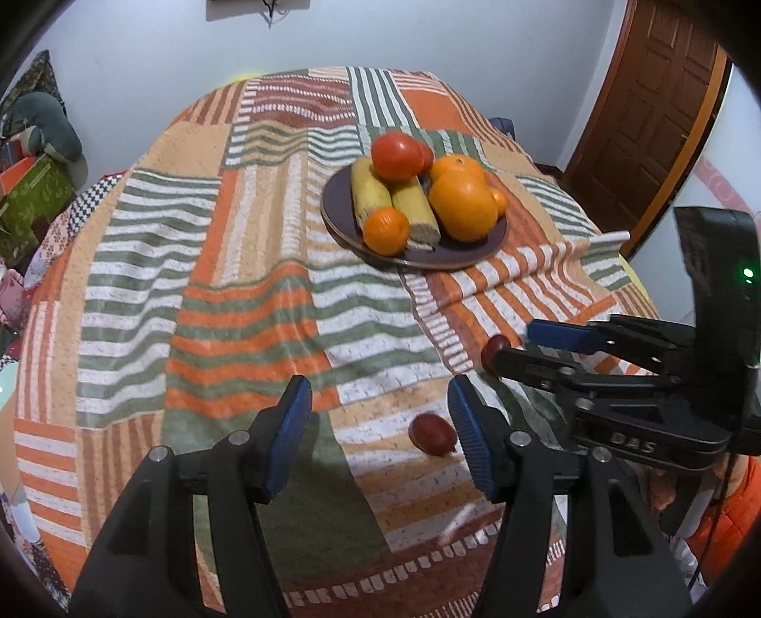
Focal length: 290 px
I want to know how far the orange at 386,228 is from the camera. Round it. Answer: Close to 21 centimetres.
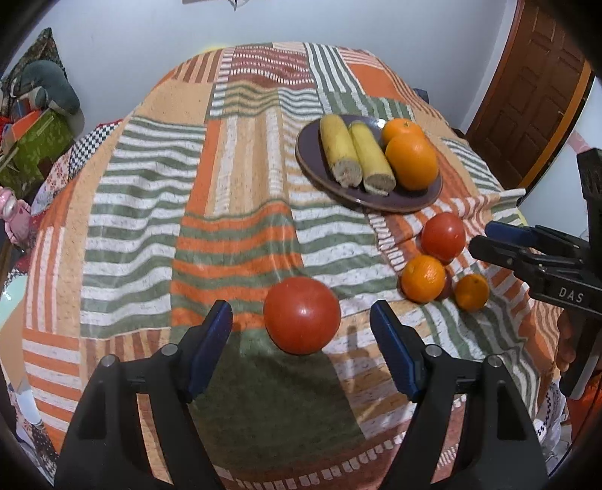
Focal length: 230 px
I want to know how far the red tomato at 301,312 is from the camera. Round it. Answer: Close to 13 centimetres.
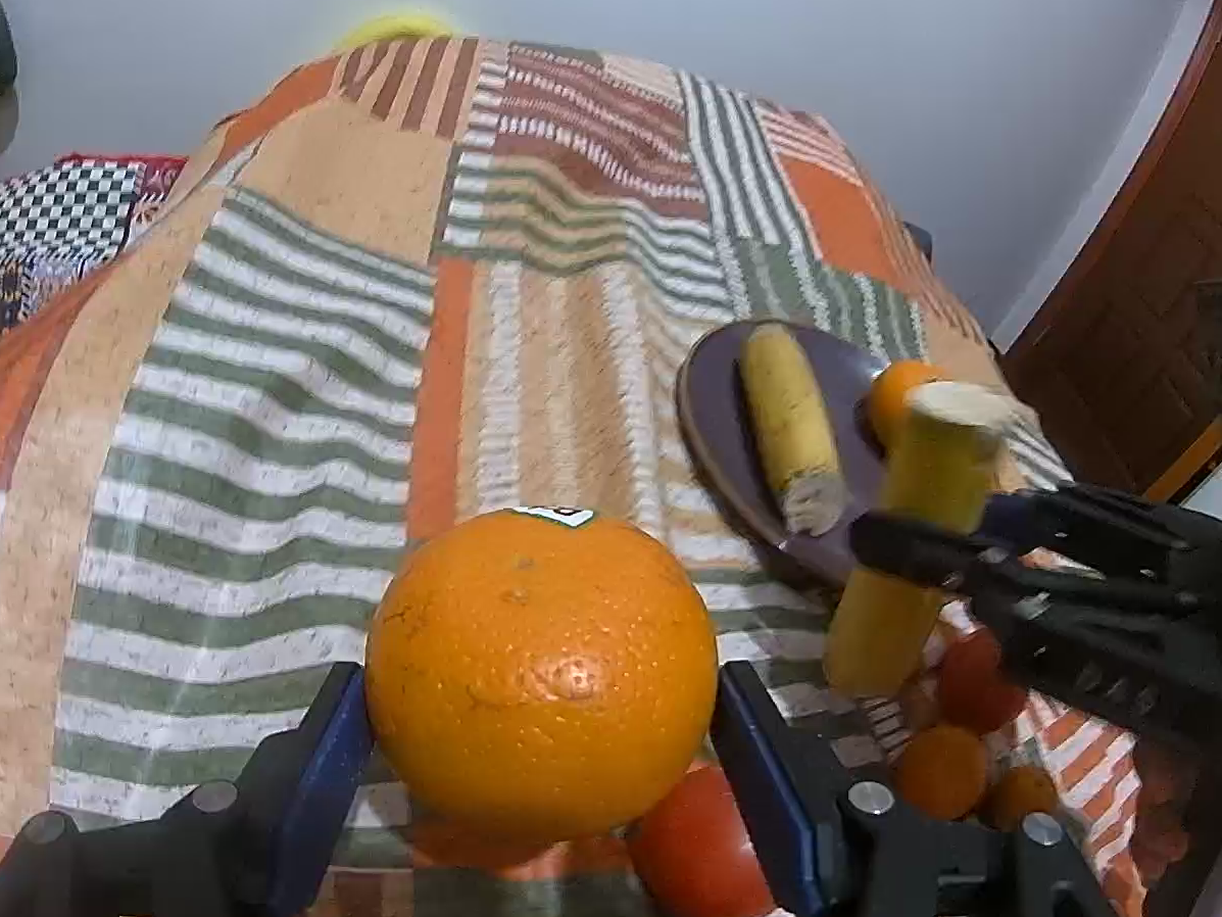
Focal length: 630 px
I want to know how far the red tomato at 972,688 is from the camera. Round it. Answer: Close to 21 centimetres.
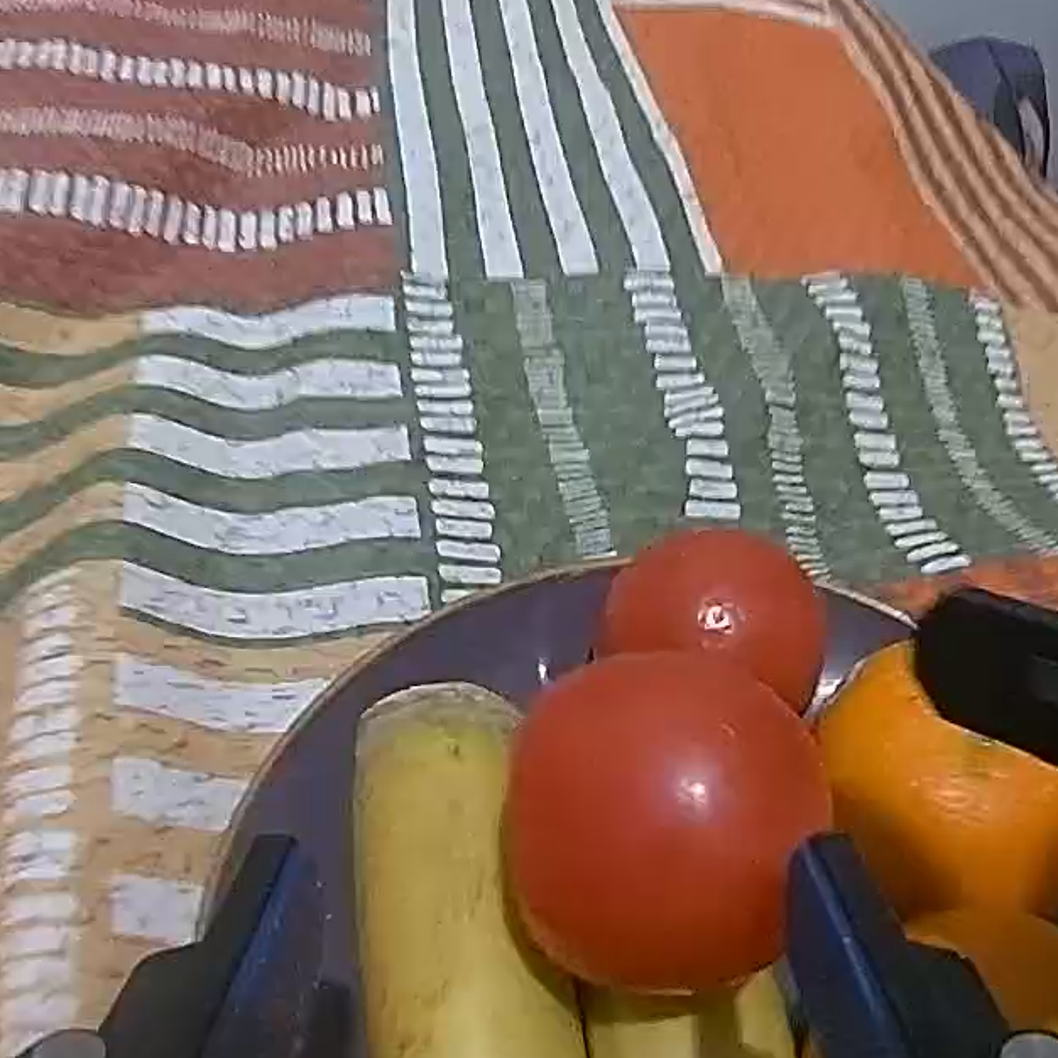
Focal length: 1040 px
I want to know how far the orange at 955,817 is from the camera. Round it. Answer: Close to 17 centimetres.
